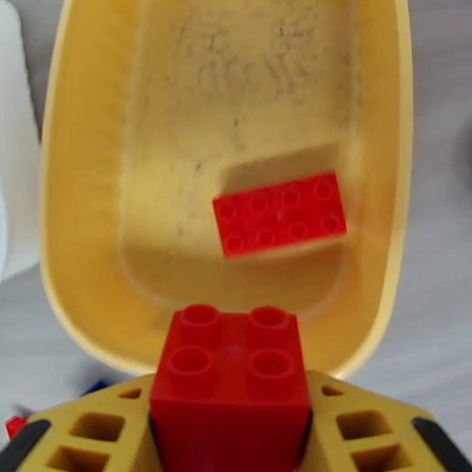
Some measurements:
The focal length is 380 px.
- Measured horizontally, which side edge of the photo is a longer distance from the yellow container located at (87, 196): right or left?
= right
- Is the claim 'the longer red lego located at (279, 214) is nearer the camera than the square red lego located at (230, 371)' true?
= no
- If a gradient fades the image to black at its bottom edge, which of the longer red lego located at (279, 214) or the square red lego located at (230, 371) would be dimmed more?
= the square red lego
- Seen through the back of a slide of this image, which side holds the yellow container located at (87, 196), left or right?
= right
